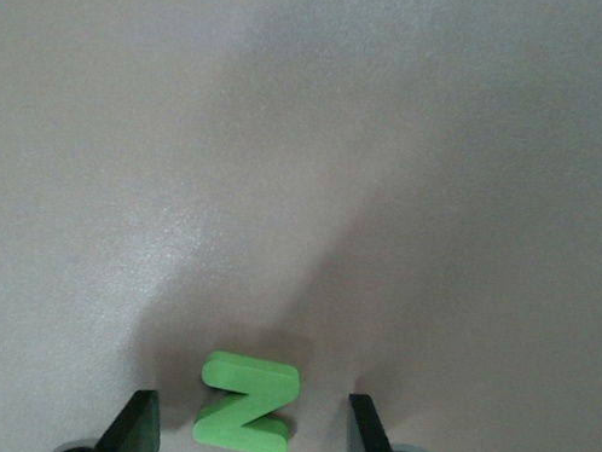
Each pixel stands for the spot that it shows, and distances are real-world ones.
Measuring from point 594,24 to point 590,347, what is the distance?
100 millimetres

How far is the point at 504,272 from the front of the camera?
151 millimetres

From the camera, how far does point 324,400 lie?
6.08 inches

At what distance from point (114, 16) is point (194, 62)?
0.092ft

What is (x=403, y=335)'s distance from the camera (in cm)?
15.3

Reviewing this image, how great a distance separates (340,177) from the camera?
148 millimetres

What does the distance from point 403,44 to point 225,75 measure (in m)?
0.055

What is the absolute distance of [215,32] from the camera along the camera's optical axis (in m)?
0.144

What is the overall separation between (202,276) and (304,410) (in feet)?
0.186

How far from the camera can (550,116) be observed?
14.7 centimetres

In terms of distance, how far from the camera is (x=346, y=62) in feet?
0.476

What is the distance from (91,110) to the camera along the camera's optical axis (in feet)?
0.479

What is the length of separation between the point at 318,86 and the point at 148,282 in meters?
0.083

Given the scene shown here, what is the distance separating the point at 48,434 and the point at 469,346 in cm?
14.7

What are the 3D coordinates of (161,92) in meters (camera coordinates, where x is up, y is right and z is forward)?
(0.041, -0.043, 0.146)

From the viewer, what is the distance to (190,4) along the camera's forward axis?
14.4 cm

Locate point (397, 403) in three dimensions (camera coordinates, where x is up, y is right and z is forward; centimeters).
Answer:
(-5.9, 3.2, 15.5)

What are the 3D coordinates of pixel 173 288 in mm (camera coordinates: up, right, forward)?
(-20, -42, 151)
